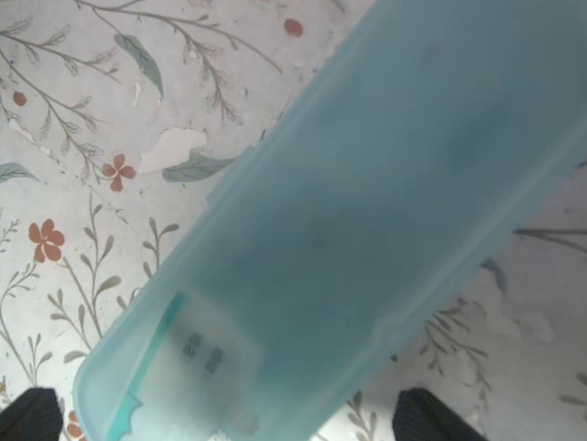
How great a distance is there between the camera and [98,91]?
151 millimetres

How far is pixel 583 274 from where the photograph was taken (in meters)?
0.139

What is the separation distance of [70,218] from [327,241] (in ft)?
0.372

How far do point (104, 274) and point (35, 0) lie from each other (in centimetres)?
12.7

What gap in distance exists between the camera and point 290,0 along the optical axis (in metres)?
0.145

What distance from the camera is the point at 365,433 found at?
0.473ft

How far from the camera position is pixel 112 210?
151mm

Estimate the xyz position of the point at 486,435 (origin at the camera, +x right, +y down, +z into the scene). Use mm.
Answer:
(63, 67, 142)

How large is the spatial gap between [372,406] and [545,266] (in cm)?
7.3

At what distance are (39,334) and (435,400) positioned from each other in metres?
0.160

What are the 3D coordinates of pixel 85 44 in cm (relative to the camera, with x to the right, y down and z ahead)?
(-9.6, -7.5, 15.2)

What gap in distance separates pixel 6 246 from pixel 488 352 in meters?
0.204

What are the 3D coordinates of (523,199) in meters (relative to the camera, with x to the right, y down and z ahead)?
(0.075, -0.007, 0.140)

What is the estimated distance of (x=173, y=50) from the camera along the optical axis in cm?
14.9

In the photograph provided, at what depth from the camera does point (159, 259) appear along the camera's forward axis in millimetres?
150

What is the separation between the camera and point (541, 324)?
0.461ft

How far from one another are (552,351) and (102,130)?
0.186 metres

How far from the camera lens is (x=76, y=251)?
5.97 inches
